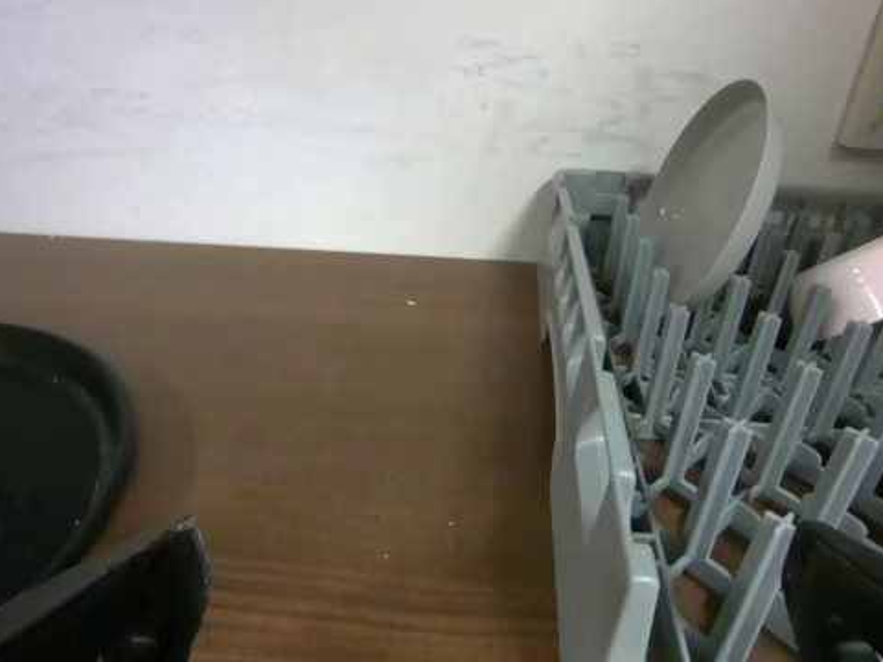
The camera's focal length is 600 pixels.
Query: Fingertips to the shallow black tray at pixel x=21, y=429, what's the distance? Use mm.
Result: Around 383mm to the shallow black tray at pixel x=21, y=429.
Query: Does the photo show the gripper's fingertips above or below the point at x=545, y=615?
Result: In the photo, the gripper's fingertips are above the point at x=545, y=615.
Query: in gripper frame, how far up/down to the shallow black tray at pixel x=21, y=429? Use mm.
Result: The gripper's vertical error to the shallow black tray at pixel x=21, y=429, expressed in its own frame, is 131mm down.
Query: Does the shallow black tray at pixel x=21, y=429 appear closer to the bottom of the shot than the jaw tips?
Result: No.
